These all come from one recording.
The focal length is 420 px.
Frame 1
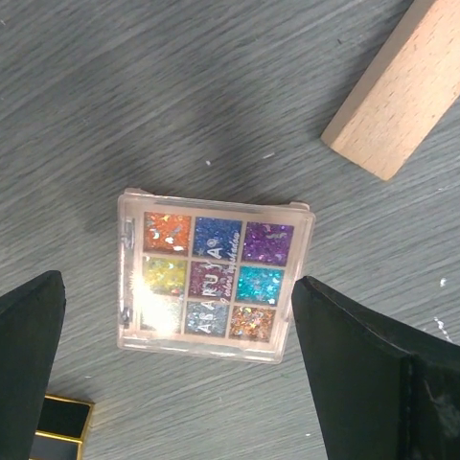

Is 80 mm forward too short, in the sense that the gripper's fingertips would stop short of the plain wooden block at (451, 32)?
no
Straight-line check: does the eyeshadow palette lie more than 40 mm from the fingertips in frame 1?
no
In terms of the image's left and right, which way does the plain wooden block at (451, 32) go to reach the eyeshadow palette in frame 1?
left
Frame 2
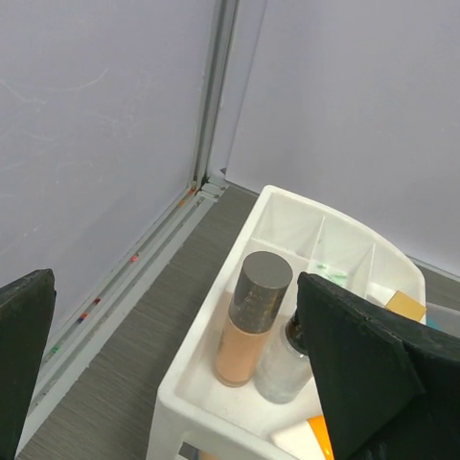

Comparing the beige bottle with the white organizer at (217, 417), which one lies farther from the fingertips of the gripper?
the white organizer
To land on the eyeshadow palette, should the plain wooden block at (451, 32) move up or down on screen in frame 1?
down
